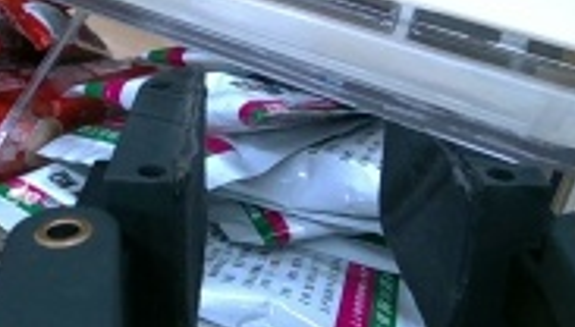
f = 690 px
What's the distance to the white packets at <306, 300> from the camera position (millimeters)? 154
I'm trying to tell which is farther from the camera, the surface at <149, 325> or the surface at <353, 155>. surface at <353, 155>
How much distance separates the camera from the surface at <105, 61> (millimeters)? 204
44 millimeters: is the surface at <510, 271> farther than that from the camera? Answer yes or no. yes
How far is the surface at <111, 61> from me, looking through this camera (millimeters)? 204
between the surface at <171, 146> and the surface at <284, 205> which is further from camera surface at <284, 205>
